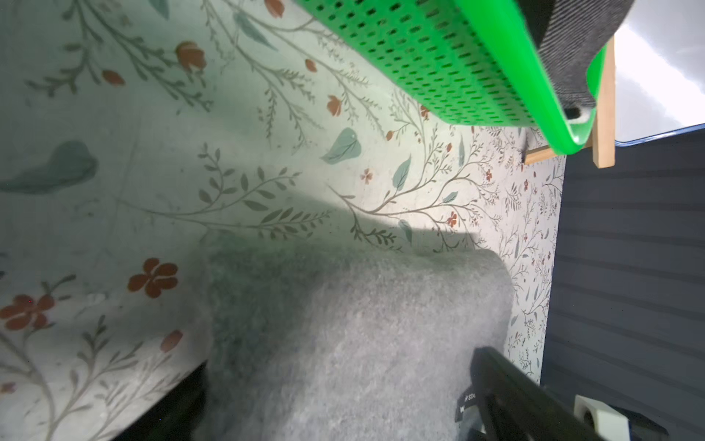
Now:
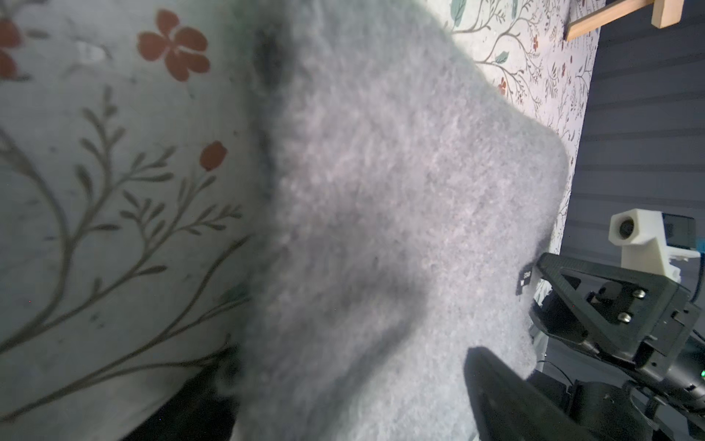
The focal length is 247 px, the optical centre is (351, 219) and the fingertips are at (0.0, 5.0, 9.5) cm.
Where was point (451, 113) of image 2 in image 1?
[355, 311]
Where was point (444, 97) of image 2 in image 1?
[348, 304]
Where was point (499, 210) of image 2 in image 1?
[416, 362]
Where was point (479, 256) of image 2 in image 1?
[399, 401]
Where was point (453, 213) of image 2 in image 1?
[362, 376]
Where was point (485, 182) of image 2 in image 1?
[396, 346]
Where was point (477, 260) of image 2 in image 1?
[396, 405]
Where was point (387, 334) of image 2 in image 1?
out of view
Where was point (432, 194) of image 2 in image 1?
[337, 370]
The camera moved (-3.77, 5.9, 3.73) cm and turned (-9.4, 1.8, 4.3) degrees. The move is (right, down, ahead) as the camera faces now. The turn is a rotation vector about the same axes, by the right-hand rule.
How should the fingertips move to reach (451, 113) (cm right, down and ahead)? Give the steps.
In image 1: (355, 311)
Lens distortion: small, but non-square pixels can throw off triangulation
Depth by eye ~ 8.8 cm
Right of the camera ~ 3.6 cm
Down from the camera ~ -3.5 cm
Offset = (right, down, depth) - fingertips = (3.6, -3.5, 8.8) - (0.0, 5.0, 9.5) = (3.6, -8.5, -0.7) cm
Is that point where the fingertips would close? no
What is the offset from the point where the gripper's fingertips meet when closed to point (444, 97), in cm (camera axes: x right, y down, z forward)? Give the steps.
In image 1: (348, 304)
Lens distortion: small, but non-square pixels can throw off triangulation
Depth by eye ~ 8.3 cm
Right of the camera ~ 3.1 cm
Down from the camera ~ -3.8 cm
Offset = (right, down, depth) - fingertips = (3.1, -3.8, 8.3) - (0.0, 5.0, 9.5) = (3.1, -8.8, -1.2) cm
Is that point where the fingertips would close? no
